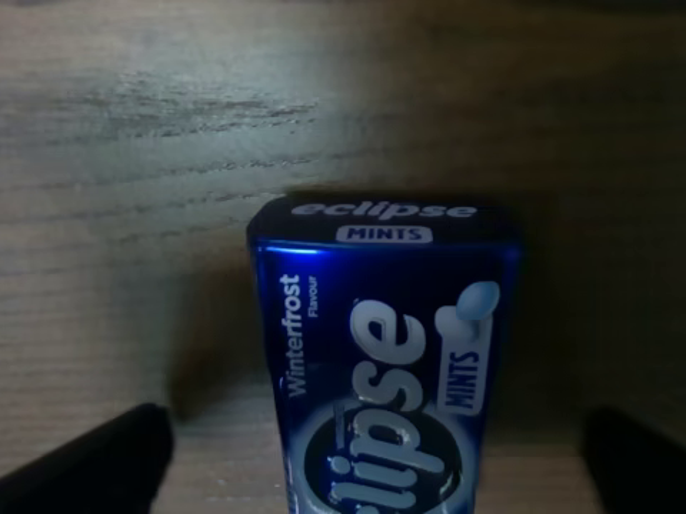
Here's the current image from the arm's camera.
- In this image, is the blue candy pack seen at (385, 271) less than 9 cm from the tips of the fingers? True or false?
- True.
